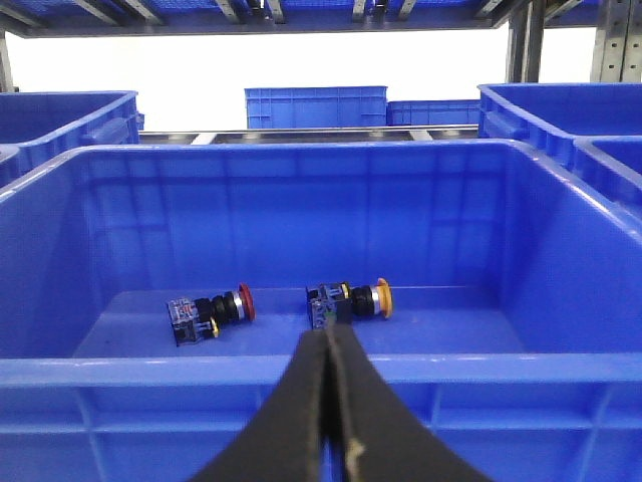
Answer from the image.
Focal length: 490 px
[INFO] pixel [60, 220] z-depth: 16.9 in
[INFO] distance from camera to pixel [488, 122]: 27.7 in
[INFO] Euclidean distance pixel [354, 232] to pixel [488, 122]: 12.8 in
